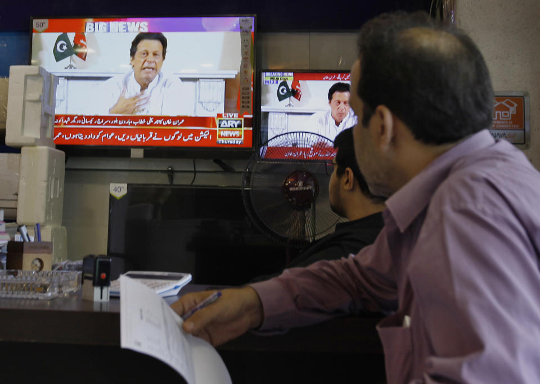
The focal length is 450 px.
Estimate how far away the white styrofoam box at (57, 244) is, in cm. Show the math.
Edges: (53, 225), (53, 264)
True size across the view ~ 22.0 cm
Size in the image = 264 - 225 = 39 px
Distance = focal length * true size / size in the image = 450 * 22.0 / 39 = 253.8 cm
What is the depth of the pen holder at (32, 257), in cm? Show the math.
Edges: (6, 255), (52, 257)
True size across the view ~ 12.4 cm
Size in the image = sqrt((52 - 6)**2 + (257 - 255)**2) = 46 px
Distance = focal length * true size / size in the image = 450 * 12.4 / 46 = 121.3 cm
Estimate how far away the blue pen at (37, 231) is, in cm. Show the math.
Edges: (37, 223), (38, 241)
True size across the view ~ 6.1 cm
Size in the image = sqrt((38 - 37)**2 + (241 - 223)**2) = 18 px
Distance = focal length * true size / size in the image = 450 * 6.1 / 18 = 152.5 cm
